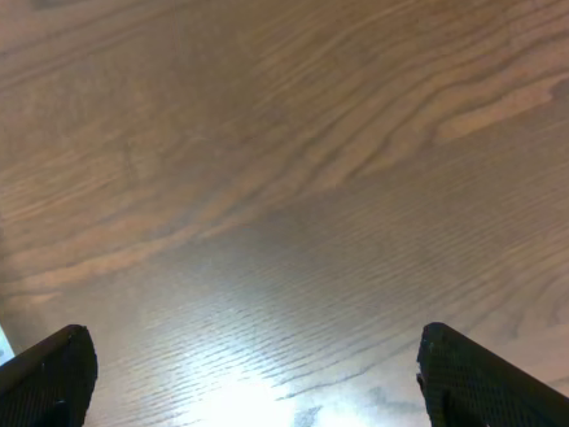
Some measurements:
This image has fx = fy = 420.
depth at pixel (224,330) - 38.3 centimeters.
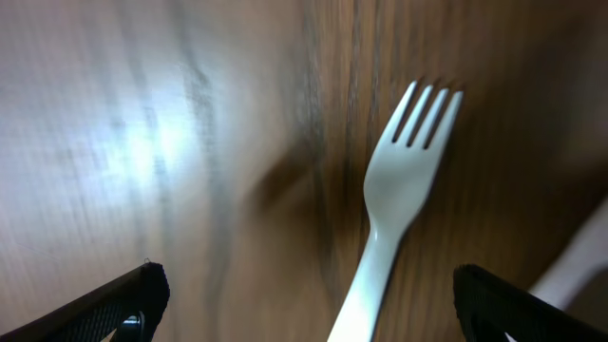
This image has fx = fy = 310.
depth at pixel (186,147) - 12.7 centimeters.
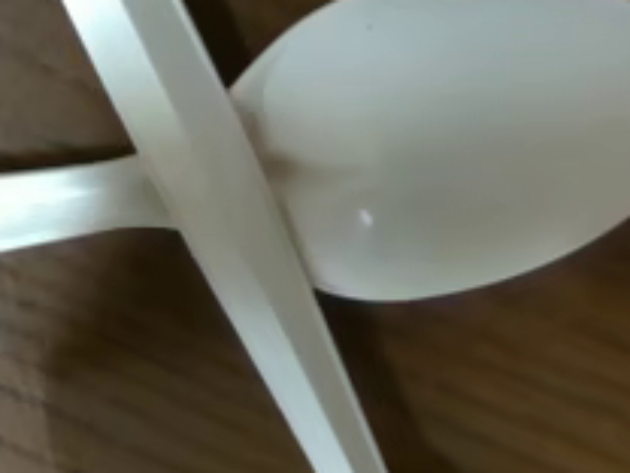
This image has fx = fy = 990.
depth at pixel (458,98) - 11.8 centimeters.
